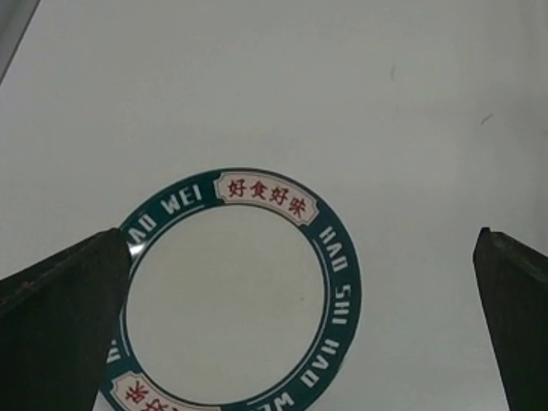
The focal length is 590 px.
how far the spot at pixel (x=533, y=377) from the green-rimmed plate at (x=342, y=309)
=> ~26 cm.
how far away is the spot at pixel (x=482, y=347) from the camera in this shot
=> ~34 cm.
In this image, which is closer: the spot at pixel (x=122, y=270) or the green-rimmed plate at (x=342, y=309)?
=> The spot at pixel (x=122, y=270).
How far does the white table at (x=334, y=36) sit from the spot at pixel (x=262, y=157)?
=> ~13 cm.
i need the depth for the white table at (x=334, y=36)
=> ~48 cm.
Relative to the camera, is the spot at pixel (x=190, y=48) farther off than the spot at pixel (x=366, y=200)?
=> Yes.
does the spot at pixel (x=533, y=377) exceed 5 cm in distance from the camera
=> Yes.
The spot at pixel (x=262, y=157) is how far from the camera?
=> ~43 cm.
